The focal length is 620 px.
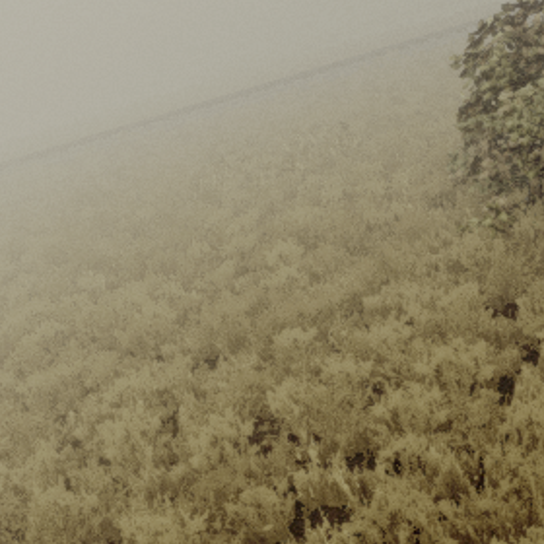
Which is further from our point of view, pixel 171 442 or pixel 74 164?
pixel 74 164

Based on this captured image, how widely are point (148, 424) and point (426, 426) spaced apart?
2.90m

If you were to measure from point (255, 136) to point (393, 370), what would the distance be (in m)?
16.1

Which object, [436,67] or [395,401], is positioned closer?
[395,401]

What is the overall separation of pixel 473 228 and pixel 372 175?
11.5ft

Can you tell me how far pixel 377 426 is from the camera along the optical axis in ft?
18.2

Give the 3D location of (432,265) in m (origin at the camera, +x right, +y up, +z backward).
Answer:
(2.12, 0.13, -8.37)

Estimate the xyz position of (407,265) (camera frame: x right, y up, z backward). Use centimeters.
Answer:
(173, 13, -811)

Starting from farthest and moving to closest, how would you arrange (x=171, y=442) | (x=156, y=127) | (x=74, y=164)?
(x=156, y=127) > (x=74, y=164) > (x=171, y=442)

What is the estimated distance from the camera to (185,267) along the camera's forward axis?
33.5ft

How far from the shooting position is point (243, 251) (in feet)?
33.9

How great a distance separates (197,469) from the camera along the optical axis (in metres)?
5.43

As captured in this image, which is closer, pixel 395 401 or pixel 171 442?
pixel 395 401

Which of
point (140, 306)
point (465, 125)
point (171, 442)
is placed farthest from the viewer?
point (140, 306)

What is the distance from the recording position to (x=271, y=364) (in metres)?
7.62

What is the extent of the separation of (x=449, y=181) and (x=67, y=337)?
688cm

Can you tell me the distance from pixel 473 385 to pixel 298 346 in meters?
1.90

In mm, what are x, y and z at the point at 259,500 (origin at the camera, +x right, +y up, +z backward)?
(-105, -1701, -4958)

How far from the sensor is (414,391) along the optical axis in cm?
541

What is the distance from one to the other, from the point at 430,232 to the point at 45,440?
5.65m

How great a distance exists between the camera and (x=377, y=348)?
6597mm
